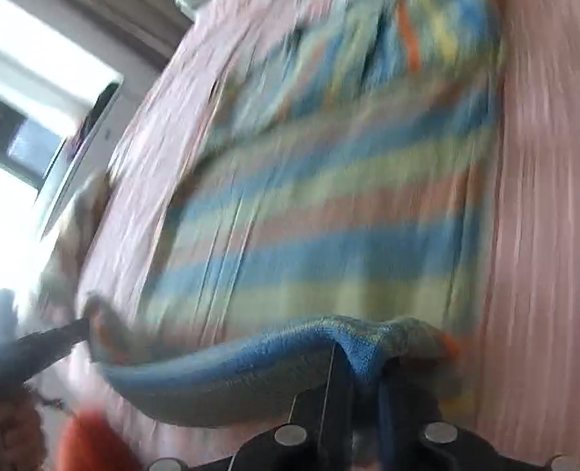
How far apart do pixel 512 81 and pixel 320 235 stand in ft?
0.464

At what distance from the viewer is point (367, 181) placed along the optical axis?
9.01 inches

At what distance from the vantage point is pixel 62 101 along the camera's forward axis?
2576mm

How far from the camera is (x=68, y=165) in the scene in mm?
2570

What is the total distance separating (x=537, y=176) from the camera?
149 mm

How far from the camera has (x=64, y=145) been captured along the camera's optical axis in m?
2.761

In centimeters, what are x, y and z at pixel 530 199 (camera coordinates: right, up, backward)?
(10.0, 1.6, -14.8)

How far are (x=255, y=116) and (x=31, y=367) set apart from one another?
12.68 inches

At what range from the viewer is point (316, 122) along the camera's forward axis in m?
0.307

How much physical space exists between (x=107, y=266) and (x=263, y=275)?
47.3 centimetres

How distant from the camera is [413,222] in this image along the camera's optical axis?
19.0cm

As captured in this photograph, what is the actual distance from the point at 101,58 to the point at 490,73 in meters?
2.654

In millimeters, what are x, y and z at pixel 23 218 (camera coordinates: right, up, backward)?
(-2118, 147, -2681)

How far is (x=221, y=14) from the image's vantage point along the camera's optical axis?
101.5 centimetres

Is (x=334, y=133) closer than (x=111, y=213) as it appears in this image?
Yes

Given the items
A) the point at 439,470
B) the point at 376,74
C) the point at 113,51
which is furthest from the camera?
the point at 113,51

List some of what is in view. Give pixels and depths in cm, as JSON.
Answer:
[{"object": "garment", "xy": [343, 192], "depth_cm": 24.0}]

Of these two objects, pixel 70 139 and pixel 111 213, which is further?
pixel 70 139
